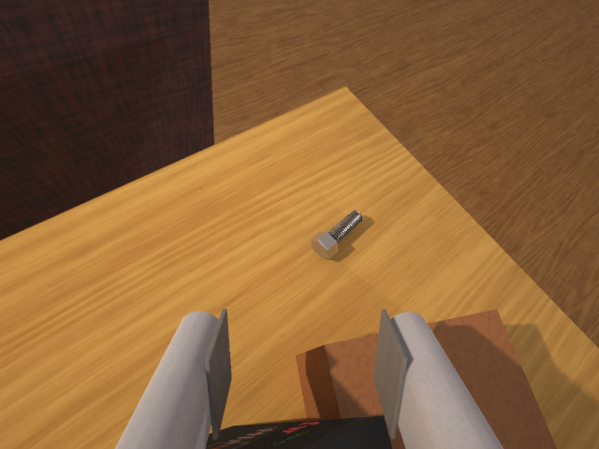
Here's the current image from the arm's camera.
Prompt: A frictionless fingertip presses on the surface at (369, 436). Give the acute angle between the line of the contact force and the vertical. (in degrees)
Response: ~31°

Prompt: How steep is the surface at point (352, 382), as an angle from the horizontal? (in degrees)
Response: ~0°

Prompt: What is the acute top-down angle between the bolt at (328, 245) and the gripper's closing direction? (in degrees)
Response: ~45°

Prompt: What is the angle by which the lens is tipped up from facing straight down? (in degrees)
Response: ~28°

